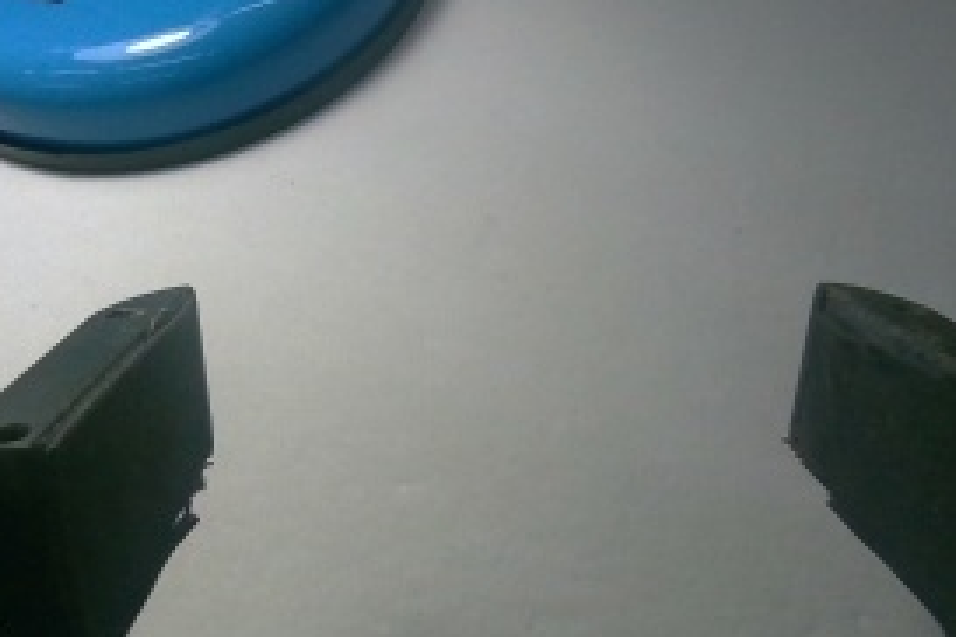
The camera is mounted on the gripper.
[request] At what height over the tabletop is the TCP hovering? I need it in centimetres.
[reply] about 2.6 cm
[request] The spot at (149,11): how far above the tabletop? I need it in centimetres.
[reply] about 2.4 cm
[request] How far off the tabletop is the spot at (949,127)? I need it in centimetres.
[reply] about 0.0 cm
